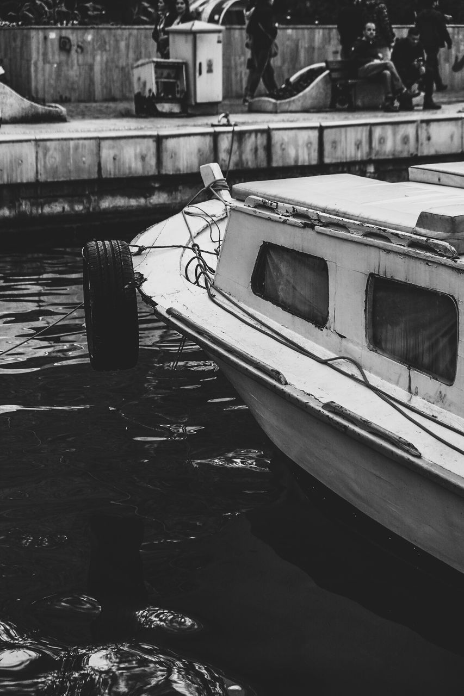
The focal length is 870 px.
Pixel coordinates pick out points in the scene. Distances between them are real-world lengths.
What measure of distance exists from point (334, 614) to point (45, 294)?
5957mm

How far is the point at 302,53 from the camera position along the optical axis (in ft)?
65.2

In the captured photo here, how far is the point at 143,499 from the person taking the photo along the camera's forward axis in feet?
17.3

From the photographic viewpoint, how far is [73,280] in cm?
991

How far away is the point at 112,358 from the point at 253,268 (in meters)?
1.23

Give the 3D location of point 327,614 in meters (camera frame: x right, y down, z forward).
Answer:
(0.46, 1.29, 4.24)

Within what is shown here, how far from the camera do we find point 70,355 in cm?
756

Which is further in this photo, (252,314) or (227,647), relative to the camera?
(252,314)

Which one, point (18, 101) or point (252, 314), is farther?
point (18, 101)

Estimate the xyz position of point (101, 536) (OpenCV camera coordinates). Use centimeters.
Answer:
(-73, 106, 491)

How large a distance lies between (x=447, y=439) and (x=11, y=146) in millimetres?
8835

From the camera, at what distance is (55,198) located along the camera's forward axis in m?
11.9

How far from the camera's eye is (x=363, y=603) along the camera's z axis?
4.32 m

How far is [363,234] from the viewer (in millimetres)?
4629

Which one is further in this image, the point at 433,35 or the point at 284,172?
the point at 433,35

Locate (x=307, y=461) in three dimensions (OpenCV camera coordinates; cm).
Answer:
(44, 66, 505)

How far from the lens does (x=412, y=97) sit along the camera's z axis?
16.7 m

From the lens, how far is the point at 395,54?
17188 millimetres

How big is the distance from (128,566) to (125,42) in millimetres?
15191

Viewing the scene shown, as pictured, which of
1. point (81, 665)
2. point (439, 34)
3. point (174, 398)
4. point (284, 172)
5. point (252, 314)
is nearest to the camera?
point (81, 665)

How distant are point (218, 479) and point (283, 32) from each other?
16027 mm

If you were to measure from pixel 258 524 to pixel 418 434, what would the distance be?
4.40ft

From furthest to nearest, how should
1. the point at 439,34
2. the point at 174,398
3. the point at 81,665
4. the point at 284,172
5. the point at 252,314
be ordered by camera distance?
the point at 439,34, the point at 284,172, the point at 174,398, the point at 252,314, the point at 81,665
